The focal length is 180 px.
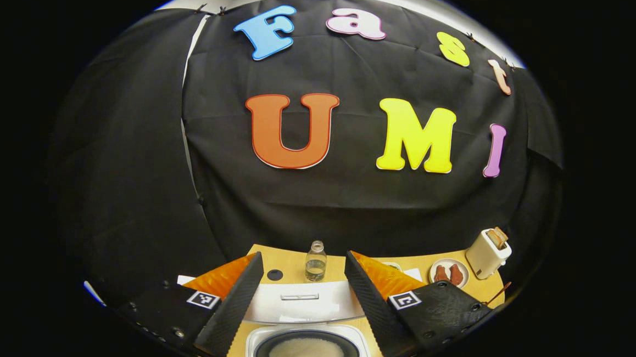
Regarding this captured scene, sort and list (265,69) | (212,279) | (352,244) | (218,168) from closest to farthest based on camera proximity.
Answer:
(212,279), (265,69), (218,168), (352,244)

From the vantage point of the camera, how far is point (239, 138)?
565 mm

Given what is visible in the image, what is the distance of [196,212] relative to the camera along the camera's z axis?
23.41 inches

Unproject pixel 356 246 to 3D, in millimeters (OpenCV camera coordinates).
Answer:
(163, 318, 662)

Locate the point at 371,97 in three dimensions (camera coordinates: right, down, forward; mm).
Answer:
(181, -309, 510)

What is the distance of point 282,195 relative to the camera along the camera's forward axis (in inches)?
24.09

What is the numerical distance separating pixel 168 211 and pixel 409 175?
0.914 meters

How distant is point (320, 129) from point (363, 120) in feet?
0.486

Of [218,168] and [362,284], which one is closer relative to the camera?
[362,284]

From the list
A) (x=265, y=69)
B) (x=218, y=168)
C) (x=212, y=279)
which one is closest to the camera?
(x=212, y=279)

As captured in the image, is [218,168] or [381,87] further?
[218,168]

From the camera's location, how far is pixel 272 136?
566 mm

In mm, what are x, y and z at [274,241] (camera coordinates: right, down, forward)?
(-179, 293, 665)

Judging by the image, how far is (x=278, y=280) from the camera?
17.47 inches

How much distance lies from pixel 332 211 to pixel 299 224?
13.5 centimetres

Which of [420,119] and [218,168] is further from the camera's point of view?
[218,168]

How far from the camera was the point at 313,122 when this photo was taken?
0.546 meters

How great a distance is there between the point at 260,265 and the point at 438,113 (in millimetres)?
720

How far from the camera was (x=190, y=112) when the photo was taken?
50.2 cm

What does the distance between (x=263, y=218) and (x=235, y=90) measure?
21.96 inches

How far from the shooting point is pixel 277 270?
0.484 metres

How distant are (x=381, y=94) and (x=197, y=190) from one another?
32.01 inches

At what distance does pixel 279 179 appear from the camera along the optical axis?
602 millimetres
